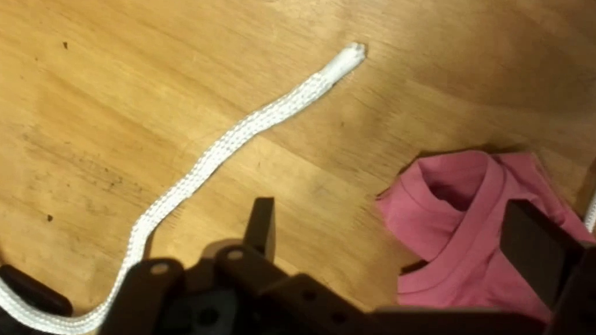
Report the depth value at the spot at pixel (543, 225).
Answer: 13.4 cm.
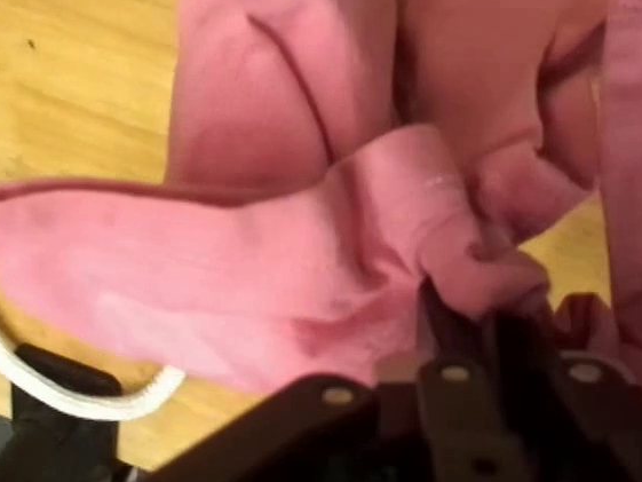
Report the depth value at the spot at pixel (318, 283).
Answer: 16.2 cm.
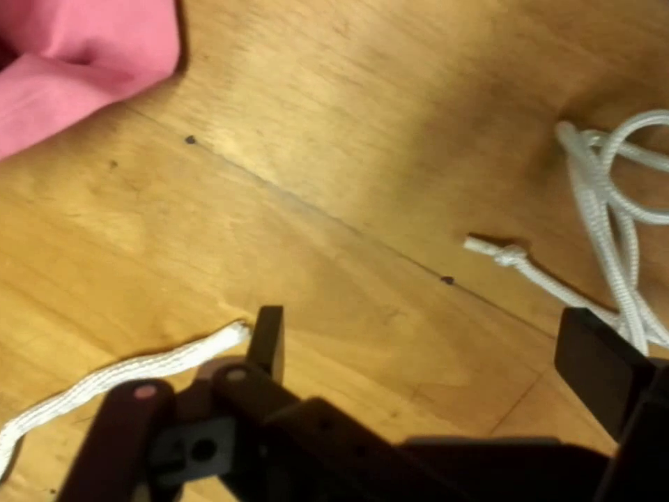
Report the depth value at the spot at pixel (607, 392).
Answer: 13.5 cm.
